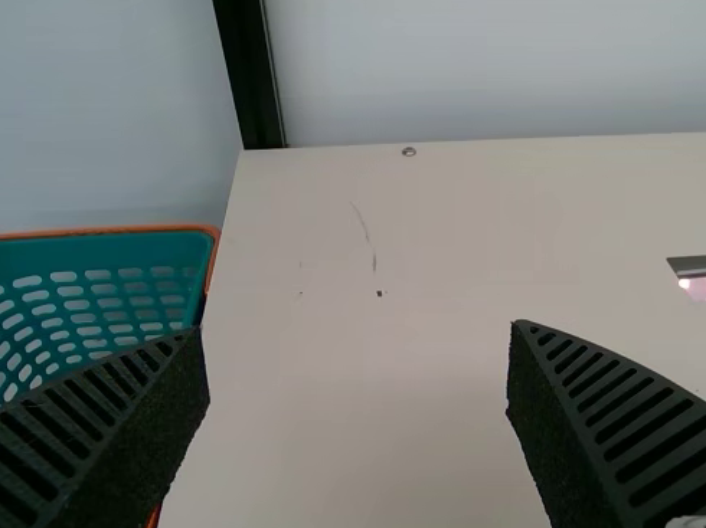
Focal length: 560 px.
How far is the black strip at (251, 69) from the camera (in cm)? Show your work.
Physical span ≈ 4.2 cm
Edges: (228, 75), (271, 65)
Span in the image = √((271 − 228)² + (75 − 65)²) = 44 px
Distance from the camera = focal length × physical span / span in the image = 560 × 4.2 / 44 = 53.5 cm
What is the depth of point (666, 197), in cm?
50.3
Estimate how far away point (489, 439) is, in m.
0.338
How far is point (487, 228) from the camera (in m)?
0.472
